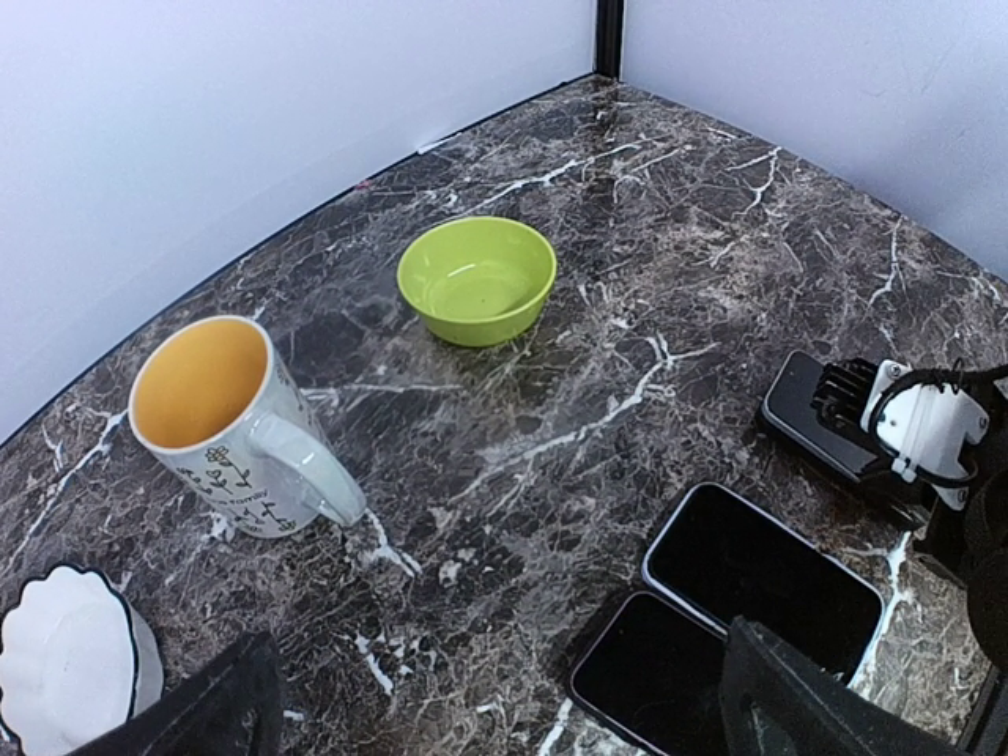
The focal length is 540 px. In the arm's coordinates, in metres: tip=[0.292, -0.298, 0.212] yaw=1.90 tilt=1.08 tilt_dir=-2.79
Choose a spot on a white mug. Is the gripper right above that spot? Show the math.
White mug: at (218, 410)
Where the gripper would land: (518, 713)
Error right in the image: about -0.178 m
Error up in the image: about 0.157 m
Image right, in the arm's axes = (cos(yaw), sin(yaw)) = (cos(1.90), sin(1.90)) = (-0.323, 0.946)
Image up, in the arm's axes = (-sin(yaw), cos(yaw)) = (-0.946, -0.323)
Move = error right * image right + error up * image up = -0.178 * (-0.323, 0.946) + 0.157 * (-0.946, -0.323) = (-0.091, -0.219) m
Goal = tip + move = (0.292, -0.298) + (-0.091, -0.219) = (0.201, -0.517) m
Length of the move = sqrt((-0.091)^2 + (-0.219)^2) = 0.237 m
Lined up (within 0.02 m)? 0.237 >= 0.02, so no
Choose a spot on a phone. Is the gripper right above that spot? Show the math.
Phone: at (722, 558)
Where the gripper would land: (518, 713)
Error right in the image: about 0.119 m
Error up in the image: about 0.078 m
Image right, in the arm's axes = (cos(yaw), sin(yaw)) = (cos(1.90), sin(1.90)) = (-0.323, 0.946)
Image up, in the arm's axes = (-sin(yaw), cos(yaw)) = (-0.946, -0.323)
Move = error right * image right + error up * image up = 0.119 * (-0.323, 0.946) + 0.078 * (-0.946, -0.323) = (-0.112, 0.087) m
Goal = tip + move = (0.292, -0.298) + (-0.112, 0.087) = (0.180, -0.211) m
Length of the move = sqrt((-0.112)^2 + 0.087^2) = 0.142 m
Lined up (within 0.02 m)? 0.142 >= 0.02, so no
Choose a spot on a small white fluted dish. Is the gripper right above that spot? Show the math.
Small white fluted dish: at (82, 670)
Where the gripper would land: (518, 713)
Error right in the image: about -0.287 m
Error up in the image: about -0.012 m, after correcting for the viewing angle (in raw pixels, the point is above the landing spot)
Image right, in the arm's axes = (cos(yaw), sin(yaw)) = (cos(1.90), sin(1.90)) = (-0.323, 0.946)
Image up, in the arm's axes = (-sin(yaw), cos(yaw)) = (-0.946, -0.323)
Move = error right * image right + error up * image up = -0.287 * (-0.323, 0.946) + (-0.012) * (-0.946, -0.323) = (0.104, -0.268) m
Goal = tip + move = (0.292, -0.298) + (0.104, -0.268) = (0.396, -0.566) m
Length of the move = sqrt(0.104^2 + (-0.268)^2) = 0.287 m
Lined up (within 0.02 m)? 0.287 >= 0.02, so no
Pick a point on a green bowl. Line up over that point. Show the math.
Green bowl: at (478, 276)
Where the gripper would land: (518, 713)
Error right in the image: about -0.024 m
Error up in the image: about 0.310 m
Image right, in the arm's axes = (cos(yaw), sin(yaw)) = (cos(1.90), sin(1.90)) = (-0.323, 0.946)
Image up, in the arm's axes = (-sin(yaw), cos(yaw)) = (-0.946, -0.323)
Move = error right * image right + error up * image up = -0.024 * (-0.323, 0.946) + 0.310 * (-0.946, -0.323) = (-0.286, -0.123) m
Goal = tip + move = (0.292, -0.298) + (-0.286, -0.123) = (0.006, -0.421) m
Length of the move = sqrt((-0.286)^2 + (-0.123)^2) = 0.311 m
Lined up to begin with (within 0.02 m)? 0.311 >= 0.02, so no
